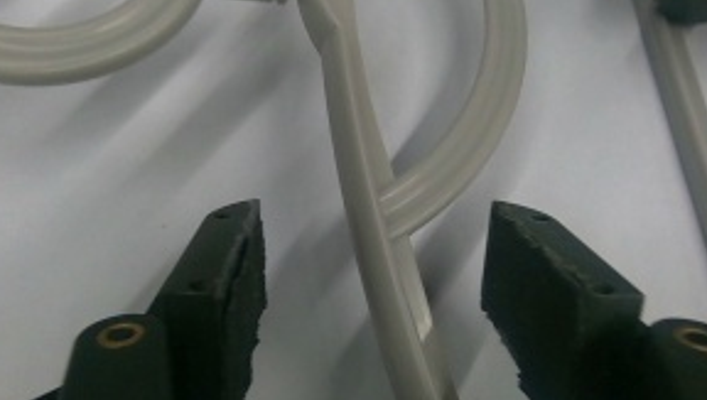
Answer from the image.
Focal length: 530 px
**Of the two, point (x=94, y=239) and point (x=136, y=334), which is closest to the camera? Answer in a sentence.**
Between point (x=136, y=334) and point (x=94, y=239), the nearer to the camera turns out to be point (x=136, y=334).

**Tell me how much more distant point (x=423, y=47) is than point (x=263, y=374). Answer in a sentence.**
From the camera, point (x=423, y=47) is more distant than point (x=263, y=374) by 1.4 inches.

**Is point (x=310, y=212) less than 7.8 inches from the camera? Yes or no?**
yes

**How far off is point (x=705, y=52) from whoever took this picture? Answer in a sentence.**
The camera is separated from point (x=705, y=52) by 6.0 inches.

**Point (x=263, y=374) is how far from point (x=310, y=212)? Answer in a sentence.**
The Euclidean distance from point (x=310, y=212) to point (x=263, y=374) measures 1.5 inches.

